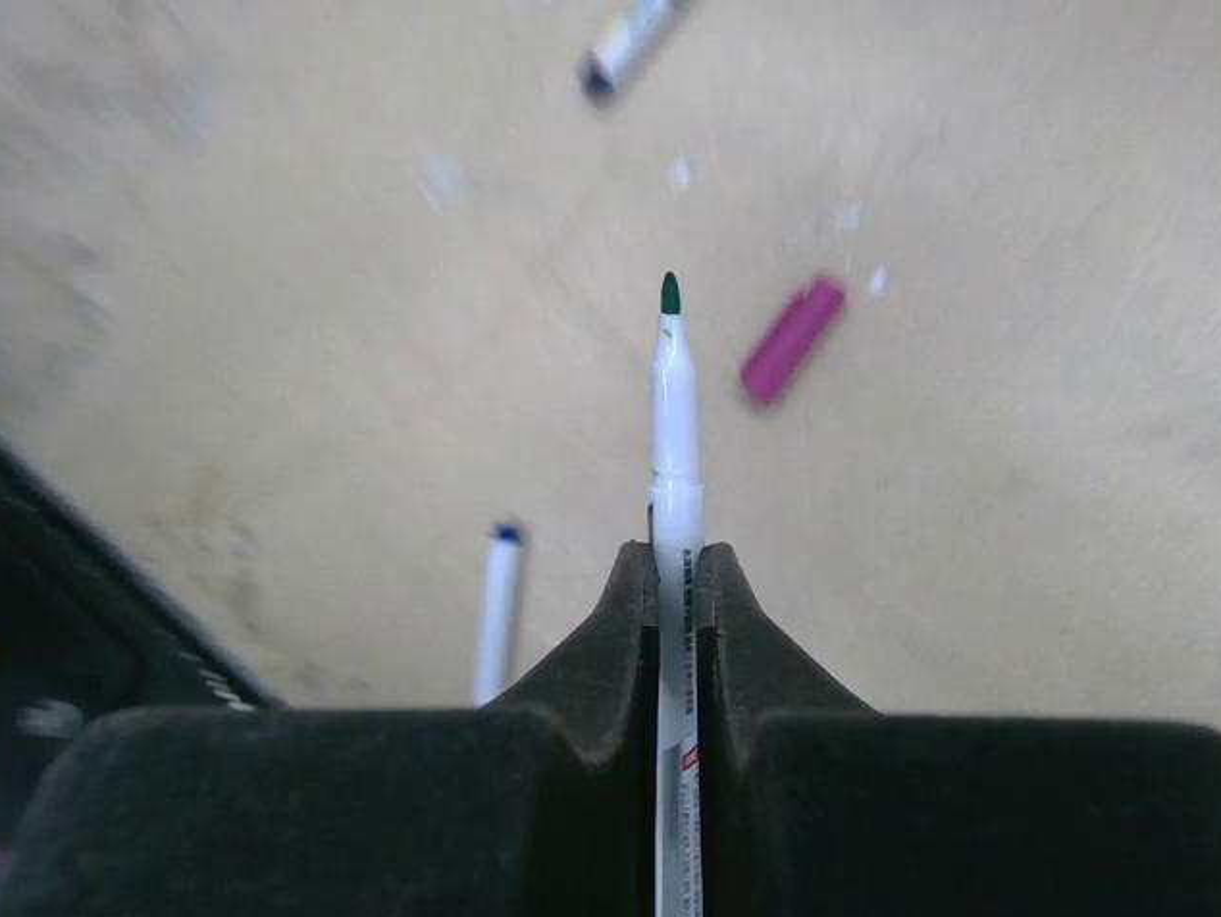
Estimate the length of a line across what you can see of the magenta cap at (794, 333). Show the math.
True size: about 4.1 cm
Opposite edges: (750, 394), (833, 280)
Size in pixels = sqrt((833 - 750)^2 + (394 - 280)^2) = 141 px
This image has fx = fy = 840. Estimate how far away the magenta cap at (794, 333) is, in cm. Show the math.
Depth = focal length * true size / size in pixels = 840 * 4.1 / 141 = 24.4 cm
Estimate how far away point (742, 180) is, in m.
0.260
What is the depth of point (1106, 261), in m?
0.236
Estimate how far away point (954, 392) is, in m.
0.244
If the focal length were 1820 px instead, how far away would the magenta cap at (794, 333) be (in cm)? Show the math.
Depth = focal length * true size / size in pixels = 1820 * 4.1 / 141 = 52.9 cm
